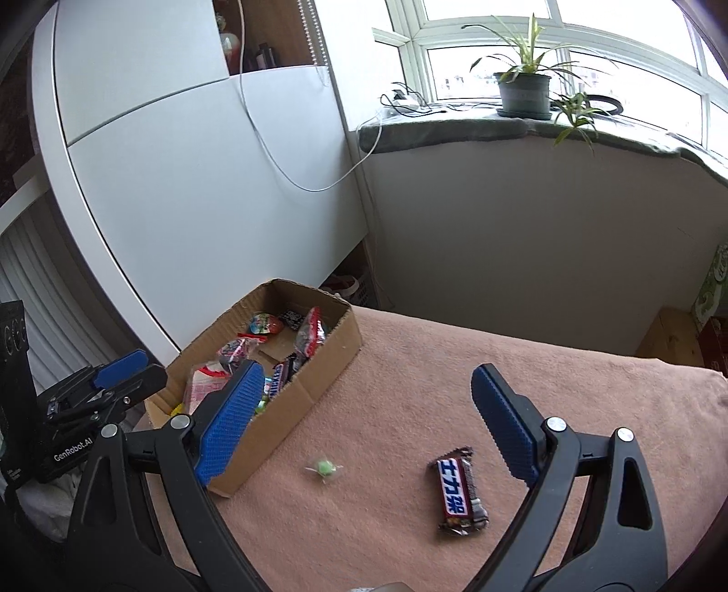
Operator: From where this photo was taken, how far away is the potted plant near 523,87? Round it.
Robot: 44 centimeters, roughly.
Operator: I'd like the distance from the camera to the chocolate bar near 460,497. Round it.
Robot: Its depth is about 17 centimeters.
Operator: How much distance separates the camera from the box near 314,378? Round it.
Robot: About 27 centimeters.
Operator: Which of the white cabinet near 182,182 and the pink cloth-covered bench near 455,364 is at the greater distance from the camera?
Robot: I think the white cabinet.
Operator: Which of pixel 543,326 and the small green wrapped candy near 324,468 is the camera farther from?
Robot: It's pixel 543,326.
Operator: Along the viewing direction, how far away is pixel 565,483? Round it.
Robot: 4 centimeters.
